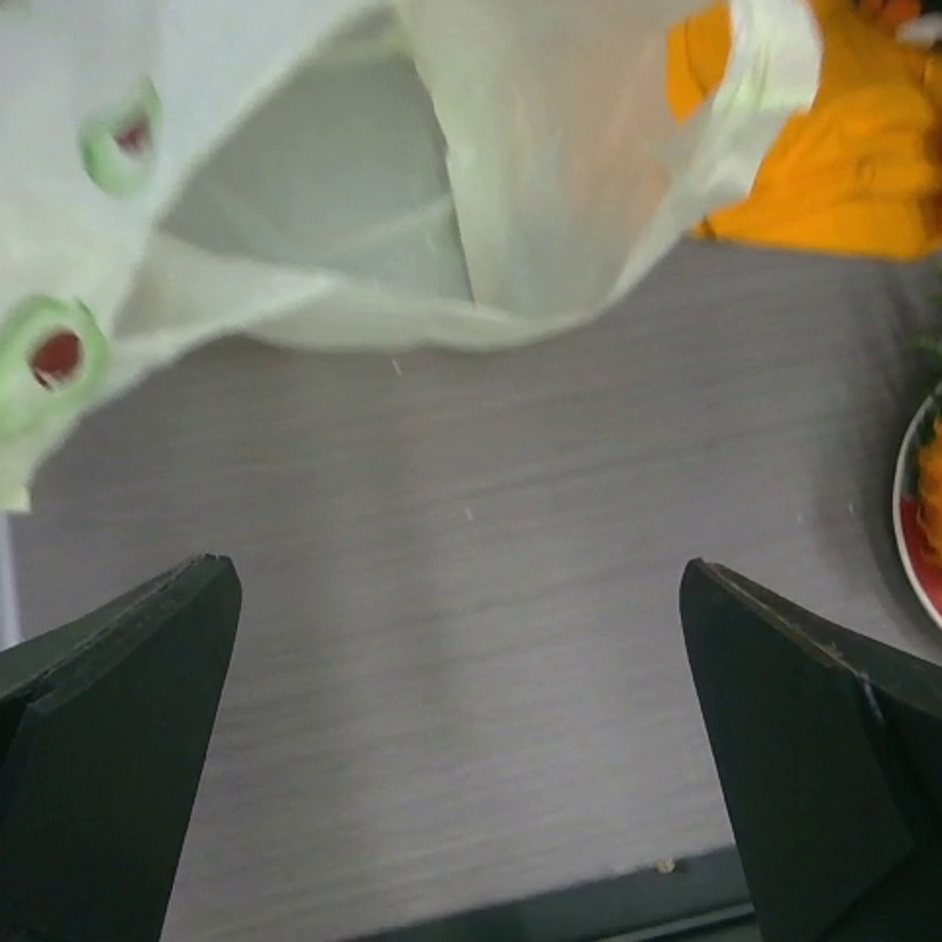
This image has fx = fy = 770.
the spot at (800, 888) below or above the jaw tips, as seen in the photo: below
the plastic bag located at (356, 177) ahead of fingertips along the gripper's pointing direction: 39 cm
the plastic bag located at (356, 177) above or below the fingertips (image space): above
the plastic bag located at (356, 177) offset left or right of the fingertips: left 7 cm
